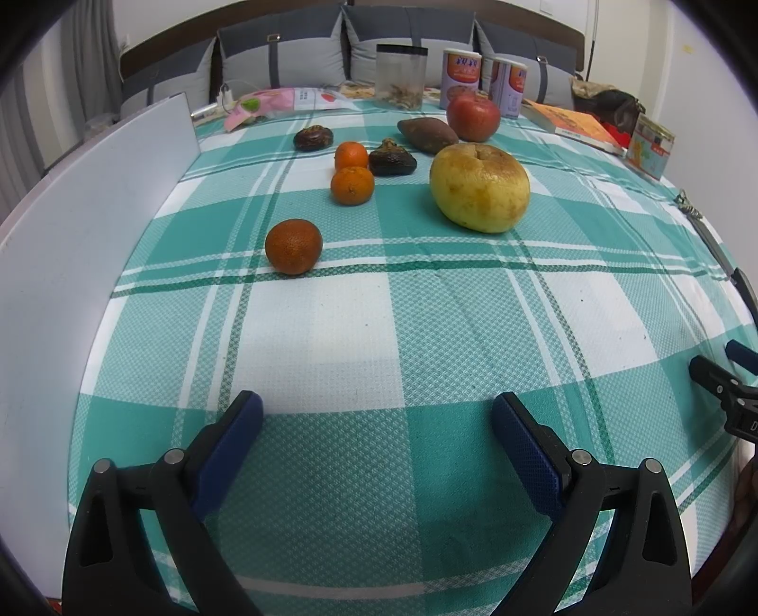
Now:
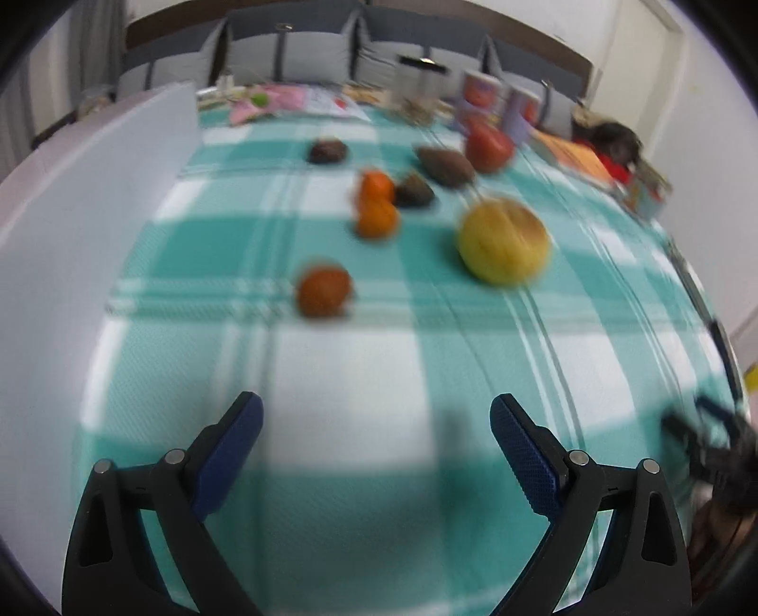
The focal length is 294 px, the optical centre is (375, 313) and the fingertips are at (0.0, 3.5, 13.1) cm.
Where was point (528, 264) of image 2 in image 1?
[506, 202]
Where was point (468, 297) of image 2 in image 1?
[449, 245]
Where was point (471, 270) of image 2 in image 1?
[451, 219]
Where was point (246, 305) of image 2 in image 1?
[228, 273]
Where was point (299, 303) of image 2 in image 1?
[270, 260]
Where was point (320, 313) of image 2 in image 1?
[292, 268]
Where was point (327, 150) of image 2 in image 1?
[314, 138]
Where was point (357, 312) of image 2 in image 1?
[330, 266]
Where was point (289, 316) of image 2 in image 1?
[266, 276]
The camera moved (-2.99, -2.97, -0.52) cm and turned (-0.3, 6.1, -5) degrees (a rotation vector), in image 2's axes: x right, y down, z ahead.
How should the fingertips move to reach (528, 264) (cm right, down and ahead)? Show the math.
Same point in image 1: (506, 202)
Lens distortion: significant, but it mostly cancels in the depth
Without the rotation = (506, 202) rotated by (0.3, -6.1, 5) degrees = (479, 215)
Shift in x = 479 − 528 = -49 px
Pixels from centre = 479 − 375 = 104 px
Depth = (focal length × move right − pixels from centre × move ahead) ÷ shift = (294 × (-2.99) − 104 × (-0.52)) ÷ (-49) = (-879.06 − (-54.08)) ÷ (-49) = -824.98 ÷ (-49) = 16.8 cm
Right of the camera ≈ 9.8 cm
Down from the camera ≈ -3.2 cm
From the fingertips = (right, down, depth) − fingertips = (9.8, -3.2, 16.8) − (0.0, 3.5, 13.1) = (9.8, -6.7, 3.7) cm
Between the fingers? no
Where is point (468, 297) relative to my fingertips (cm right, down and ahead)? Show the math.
Same point in image 1: (449, 245)
Lens distortion: small
Without the rotation = (449, 245) rotated by (0.3, -6.1, 5) degrees = (422, 250)
Shift in y = 250 − 297 = -47 px
Pixels from centre = 250 − 313 = -63 px
Depth = (focal length × move down − pixels from centre × move ahead) ÷ shift = (294 × (-2.97) − (-63) × (-0.52)) ÷ (-47) = (-873.18 − 32.76) ÷ (-47) = -905.94 ÷ (-47) = 19.3 cm
Right of the camera ≈ 6.4 cm
Down from the camera ≈ -1.1 cm
From the fingertips = (right, down, depth) − fingertips = (6.4, -1.1, 19.3) − (0.0, 3.5, 13.1) = (6.4, -4.6, 6.2) cm
Between the fingers? no
